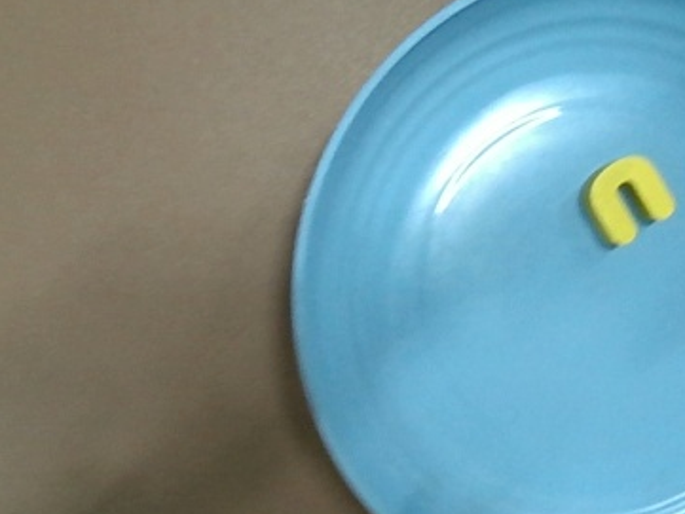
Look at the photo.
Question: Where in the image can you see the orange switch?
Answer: I can't find the orange switch in this picture.

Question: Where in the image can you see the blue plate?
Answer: x=475, y=450

